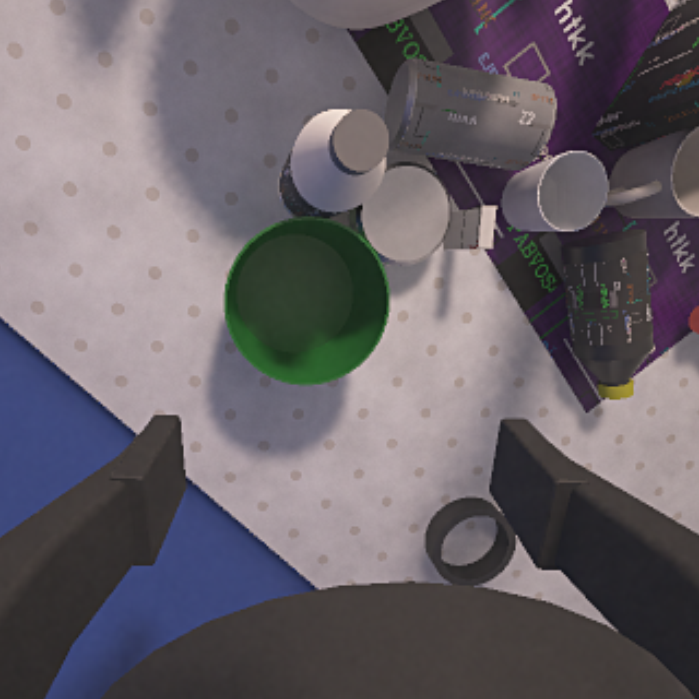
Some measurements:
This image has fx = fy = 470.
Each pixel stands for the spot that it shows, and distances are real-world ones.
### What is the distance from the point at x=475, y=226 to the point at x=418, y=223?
0.046 m

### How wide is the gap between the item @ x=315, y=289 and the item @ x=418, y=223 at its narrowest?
0.011 m

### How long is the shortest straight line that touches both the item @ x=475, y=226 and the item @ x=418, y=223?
0.008 m

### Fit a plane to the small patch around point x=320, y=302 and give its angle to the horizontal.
0 degrees

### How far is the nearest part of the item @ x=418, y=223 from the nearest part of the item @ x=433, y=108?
0.007 m

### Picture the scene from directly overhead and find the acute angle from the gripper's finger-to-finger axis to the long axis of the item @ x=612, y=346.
74 degrees

